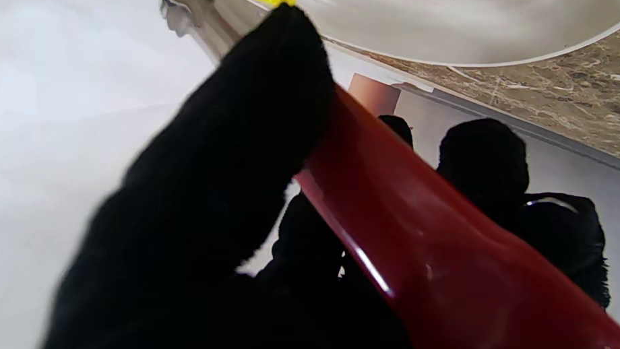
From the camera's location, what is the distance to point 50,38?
49.1cm

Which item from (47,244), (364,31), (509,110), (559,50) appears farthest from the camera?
(47,244)

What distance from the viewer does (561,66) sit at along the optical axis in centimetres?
26.4

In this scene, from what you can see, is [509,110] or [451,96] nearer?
[509,110]

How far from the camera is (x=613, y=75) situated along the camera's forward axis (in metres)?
0.247

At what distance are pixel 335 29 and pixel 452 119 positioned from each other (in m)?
0.304

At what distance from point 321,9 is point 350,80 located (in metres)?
0.251

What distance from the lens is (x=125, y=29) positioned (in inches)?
19.48

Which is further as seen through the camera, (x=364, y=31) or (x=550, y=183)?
(x=550, y=183)

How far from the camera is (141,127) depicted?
1.618 ft

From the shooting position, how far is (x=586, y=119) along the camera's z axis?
0.354 metres

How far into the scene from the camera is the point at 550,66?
0.271 m

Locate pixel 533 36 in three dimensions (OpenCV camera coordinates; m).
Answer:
(0.119, -0.073, 0.183)

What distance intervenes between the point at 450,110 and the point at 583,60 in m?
0.265

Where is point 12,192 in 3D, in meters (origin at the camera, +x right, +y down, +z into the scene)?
(-0.369, 0.021, 0.490)

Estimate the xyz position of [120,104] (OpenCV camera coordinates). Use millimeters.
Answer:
(-242, -91, 494)

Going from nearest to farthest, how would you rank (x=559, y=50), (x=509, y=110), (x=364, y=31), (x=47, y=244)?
1. (x=559, y=50)
2. (x=364, y=31)
3. (x=509, y=110)
4. (x=47, y=244)

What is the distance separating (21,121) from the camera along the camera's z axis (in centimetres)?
49.2

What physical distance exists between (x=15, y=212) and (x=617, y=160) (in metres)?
0.839

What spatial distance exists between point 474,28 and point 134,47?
1.448 feet

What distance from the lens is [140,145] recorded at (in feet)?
1.618

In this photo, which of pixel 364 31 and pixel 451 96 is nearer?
pixel 364 31

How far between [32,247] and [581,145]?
2.506 feet
